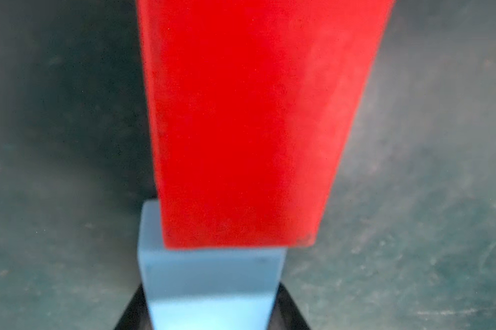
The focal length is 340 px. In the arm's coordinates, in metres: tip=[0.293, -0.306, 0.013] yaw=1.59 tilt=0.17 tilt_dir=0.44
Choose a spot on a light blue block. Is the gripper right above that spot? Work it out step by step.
Light blue block: at (207, 321)
Where the gripper would land: (213, 305)
Error right in the picture: about -0.002 m
Error up in the picture: about 0.012 m (as if seen from straight overhead; perspective puts the point's pixel below the landing spot)
Picture right, in the arm's axes = (cos(yaw), sin(yaw)) = (cos(1.59), sin(1.59)) = (-0.019, 1.000)
Picture up, in the arm's axes = (-sin(yaw), cos(yaw)) = (-1.000, -0.019)
Move = error right * picture right + error up * picture up = -0.002 * (-0.019, 1.000) + 0.012 * (-1.000, -0.019) = (-0.012, -0.002) m
Goal = tip + move = (0.293, -0.306) + (-0.012, -0.002) = (0.281, -0.308) m
Distance to move = sqrt((-0.012)^2 + (-0.002)^2) = 0.012 m
Lined up (within 0.02 m)? 0.012 < 0.02, so yes
